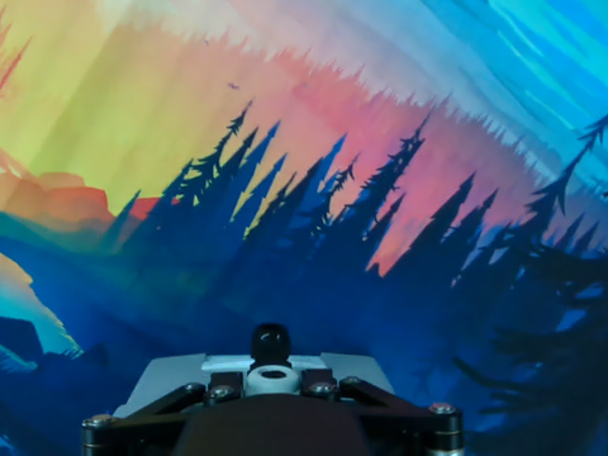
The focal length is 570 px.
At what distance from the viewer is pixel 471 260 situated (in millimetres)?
433

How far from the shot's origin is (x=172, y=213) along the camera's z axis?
0.410m

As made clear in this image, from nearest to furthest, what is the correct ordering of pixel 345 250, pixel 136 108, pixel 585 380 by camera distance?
1. pixel 136 108
2. pixel 345 250
3. pixel 585 380

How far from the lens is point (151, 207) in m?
0.408

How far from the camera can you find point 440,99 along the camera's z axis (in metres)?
0.416

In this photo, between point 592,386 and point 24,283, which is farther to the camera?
point 592,386

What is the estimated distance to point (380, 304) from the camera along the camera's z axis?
0.432 m

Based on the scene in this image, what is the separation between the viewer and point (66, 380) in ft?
1.372

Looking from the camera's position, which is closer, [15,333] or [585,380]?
[15,333]

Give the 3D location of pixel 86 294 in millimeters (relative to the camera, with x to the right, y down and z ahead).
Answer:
(-159, 49, 412)

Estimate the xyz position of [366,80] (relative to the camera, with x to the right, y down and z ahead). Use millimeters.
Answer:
(44, -105, 410)

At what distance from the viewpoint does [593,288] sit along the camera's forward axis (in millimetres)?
444

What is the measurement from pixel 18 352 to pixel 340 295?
0.792ft

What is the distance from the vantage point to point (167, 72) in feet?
1.303

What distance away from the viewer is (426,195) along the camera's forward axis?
1.390ft

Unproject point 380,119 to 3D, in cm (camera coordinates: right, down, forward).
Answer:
(5.5, -7.8, 41.4)

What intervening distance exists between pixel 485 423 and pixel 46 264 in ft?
1.159

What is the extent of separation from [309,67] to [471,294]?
20.6 cm

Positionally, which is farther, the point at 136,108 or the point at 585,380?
the point at 585,380

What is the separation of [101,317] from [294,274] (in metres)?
0.146

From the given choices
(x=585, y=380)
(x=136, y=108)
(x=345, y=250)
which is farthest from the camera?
(x=585, y=380)

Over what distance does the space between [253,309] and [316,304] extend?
0.047m

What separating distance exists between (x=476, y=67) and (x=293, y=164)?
0.481 feet
